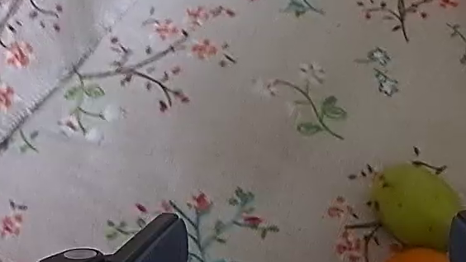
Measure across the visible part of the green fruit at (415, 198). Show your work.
True span ≈ 2.7 cm
Opposite edges: (400, 242), (427, 168)
Span in the image = √((427 - 400)² + (242 - 168)²) = 79 px
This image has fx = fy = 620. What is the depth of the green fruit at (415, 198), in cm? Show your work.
Depth = focal length · true span / span in the image = 620 · 2.7 / 79 = 21.2 cm
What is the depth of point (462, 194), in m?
0.23
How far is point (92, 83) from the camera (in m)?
0.24
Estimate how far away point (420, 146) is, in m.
0.24
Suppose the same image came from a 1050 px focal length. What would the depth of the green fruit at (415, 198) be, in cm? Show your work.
Depth = focal length · true span / span in the image = 1050 · 2.7 / 79 = 35.9 cm
